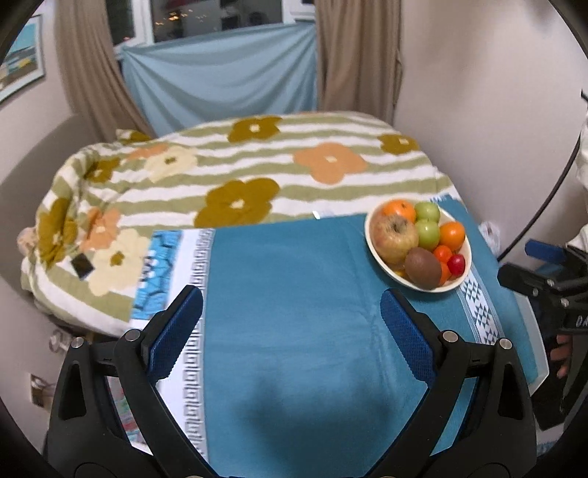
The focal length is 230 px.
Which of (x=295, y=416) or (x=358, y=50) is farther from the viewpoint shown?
(x=358, y=50)

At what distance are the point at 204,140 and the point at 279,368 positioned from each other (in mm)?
1088

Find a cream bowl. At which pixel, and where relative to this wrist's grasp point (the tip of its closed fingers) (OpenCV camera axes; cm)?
[369,241], offset (11.5, -1.0, 19.2)

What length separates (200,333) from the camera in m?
0.265

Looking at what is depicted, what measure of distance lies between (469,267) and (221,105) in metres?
1.567

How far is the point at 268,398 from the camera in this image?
0.209 m

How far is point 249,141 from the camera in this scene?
1001 millimetres

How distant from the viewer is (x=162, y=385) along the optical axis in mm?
206

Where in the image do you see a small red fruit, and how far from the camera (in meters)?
(456, 264), 0.272 meters

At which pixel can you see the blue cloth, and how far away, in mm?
(294, 294), 308 mm

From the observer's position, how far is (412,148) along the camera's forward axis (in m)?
0.903

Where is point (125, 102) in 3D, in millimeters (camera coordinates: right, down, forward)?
(-1113, -811, 1029)

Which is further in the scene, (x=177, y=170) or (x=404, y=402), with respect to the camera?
(x=177, y=170)

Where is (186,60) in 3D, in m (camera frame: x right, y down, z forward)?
(-0.674, -1.044, 1.043)

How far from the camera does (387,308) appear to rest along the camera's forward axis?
103mm

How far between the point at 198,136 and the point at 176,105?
501mm

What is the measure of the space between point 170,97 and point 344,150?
1.212 m

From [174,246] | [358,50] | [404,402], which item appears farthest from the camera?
[358,50]

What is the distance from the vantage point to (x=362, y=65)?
1.148 m

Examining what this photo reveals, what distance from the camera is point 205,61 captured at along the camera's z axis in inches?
42.72
